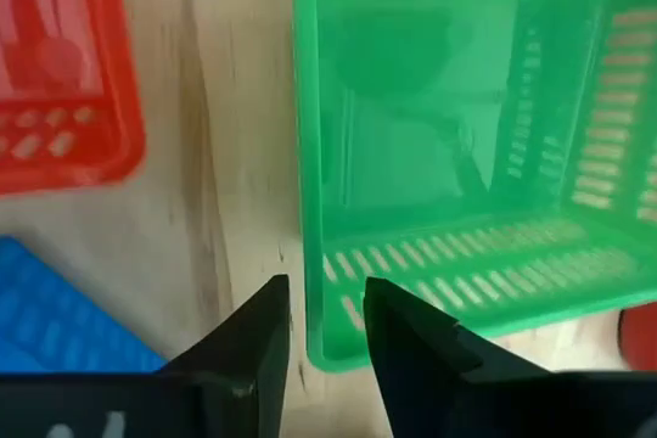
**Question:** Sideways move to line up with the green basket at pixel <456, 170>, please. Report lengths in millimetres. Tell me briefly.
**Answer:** It's 61 mm to the right.

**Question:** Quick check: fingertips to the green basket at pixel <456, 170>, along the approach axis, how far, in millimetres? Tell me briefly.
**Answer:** 75 mm or so.

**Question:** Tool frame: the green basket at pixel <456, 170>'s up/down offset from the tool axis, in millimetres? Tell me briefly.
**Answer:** Moving 15 mm up aligns it.

